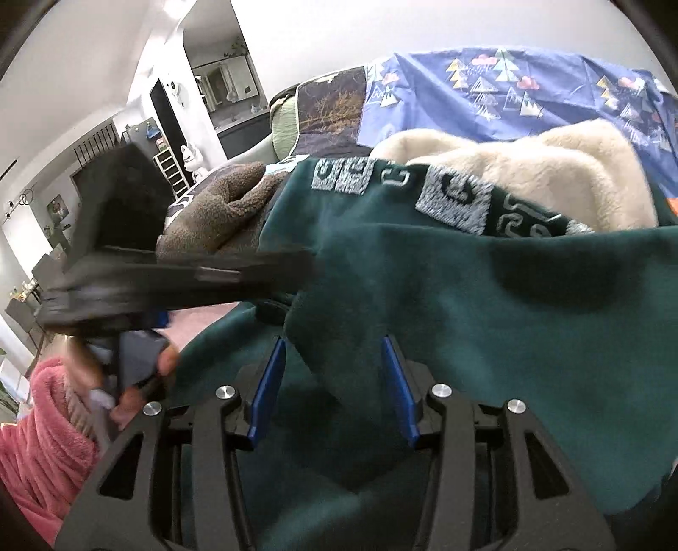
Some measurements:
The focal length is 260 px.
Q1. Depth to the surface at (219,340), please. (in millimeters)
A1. 221 mm

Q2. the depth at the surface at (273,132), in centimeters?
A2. 143.0 cm

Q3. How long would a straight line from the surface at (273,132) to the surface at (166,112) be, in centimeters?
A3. 285.5 cm

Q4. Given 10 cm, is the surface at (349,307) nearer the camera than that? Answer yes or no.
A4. No

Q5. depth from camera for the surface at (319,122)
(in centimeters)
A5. 118.4 cm

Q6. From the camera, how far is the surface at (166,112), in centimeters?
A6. 262.4 cm

